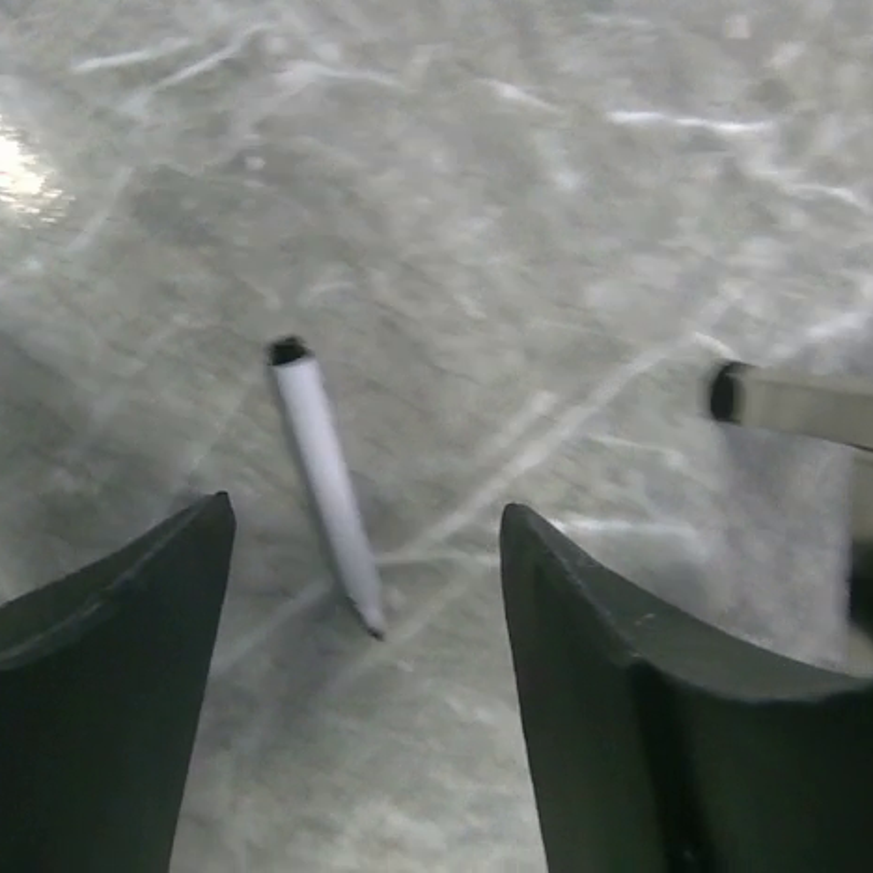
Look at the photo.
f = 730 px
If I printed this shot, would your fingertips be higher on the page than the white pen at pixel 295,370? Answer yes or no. No
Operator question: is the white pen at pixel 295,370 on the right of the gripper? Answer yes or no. No
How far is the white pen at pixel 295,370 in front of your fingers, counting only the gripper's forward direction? Roughly 0.043 m
